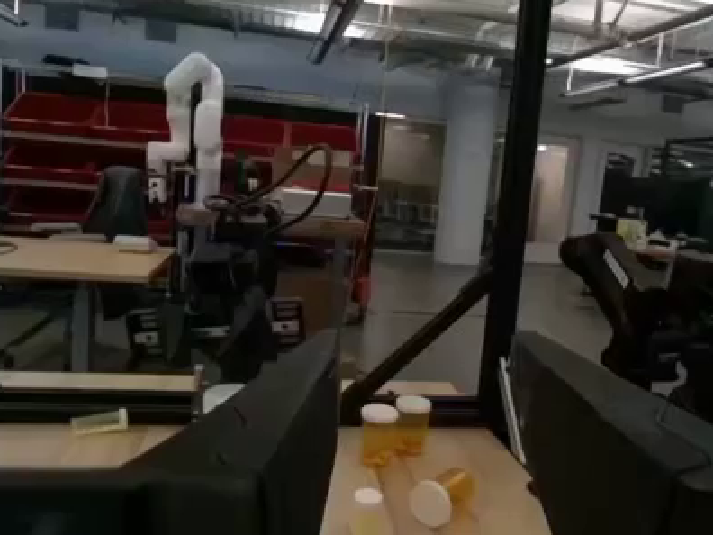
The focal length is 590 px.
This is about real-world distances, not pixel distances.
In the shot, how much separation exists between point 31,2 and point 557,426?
5961mm

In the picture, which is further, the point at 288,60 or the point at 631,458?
the point at 288,60

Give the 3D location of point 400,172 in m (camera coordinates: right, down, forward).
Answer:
(0.426, -0.909, 5.535)

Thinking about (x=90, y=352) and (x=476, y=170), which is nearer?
(x=90, y=352)

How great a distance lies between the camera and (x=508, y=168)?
0.804 m

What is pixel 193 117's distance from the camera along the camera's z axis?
94.85 inches

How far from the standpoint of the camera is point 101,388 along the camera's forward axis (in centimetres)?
84.8

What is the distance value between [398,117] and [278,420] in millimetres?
5634

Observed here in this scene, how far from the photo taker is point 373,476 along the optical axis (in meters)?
0.693

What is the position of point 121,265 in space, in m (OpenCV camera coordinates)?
(-0.887, -0.008, 2.243)

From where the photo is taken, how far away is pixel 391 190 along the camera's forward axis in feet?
18.176

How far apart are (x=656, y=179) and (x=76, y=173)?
175.28 inches

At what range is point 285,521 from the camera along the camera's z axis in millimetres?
67

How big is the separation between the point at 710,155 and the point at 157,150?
4.598 metres

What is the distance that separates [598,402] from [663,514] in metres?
0.017

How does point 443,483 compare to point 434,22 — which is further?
point 434,22

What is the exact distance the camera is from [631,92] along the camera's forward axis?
5132mm

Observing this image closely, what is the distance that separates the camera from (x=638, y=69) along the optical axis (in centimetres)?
506.3

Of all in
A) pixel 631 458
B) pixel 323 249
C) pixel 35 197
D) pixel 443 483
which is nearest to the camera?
pixel 631 458

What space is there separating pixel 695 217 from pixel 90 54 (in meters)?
5.184

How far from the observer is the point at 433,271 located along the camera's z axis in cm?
557.7

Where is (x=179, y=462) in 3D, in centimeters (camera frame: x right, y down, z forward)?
(-1.8, 2.0, 6.0)

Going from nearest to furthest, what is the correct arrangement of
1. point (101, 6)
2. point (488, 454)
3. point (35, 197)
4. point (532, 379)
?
point (532, 379), point (488, 454), point (35, 197), point (101, 6)
